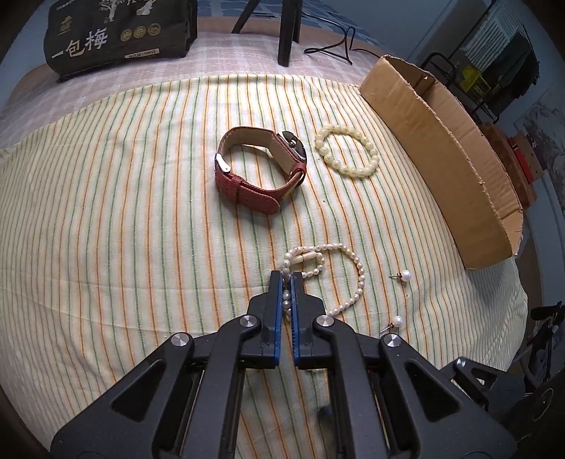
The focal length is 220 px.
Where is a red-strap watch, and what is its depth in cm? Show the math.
Position in the image: (285, 149)
Opposite edges: (214, 166), (305, 175)
Apparent size = √((305 - 214)² + (175 - 166)²) = 91 px
Real size ≈ 5.5 cm
Distance from the camera = focal length · real size / apparent size = 220 · 5.5 / 91 = 13.3 cm
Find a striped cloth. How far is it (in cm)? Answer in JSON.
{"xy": [124, 249], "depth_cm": 10.3}
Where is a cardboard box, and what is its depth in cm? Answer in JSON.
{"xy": [468, 180], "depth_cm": 14.0}
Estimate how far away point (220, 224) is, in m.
0.125
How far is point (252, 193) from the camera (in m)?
0.119
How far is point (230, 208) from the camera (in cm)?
13.0
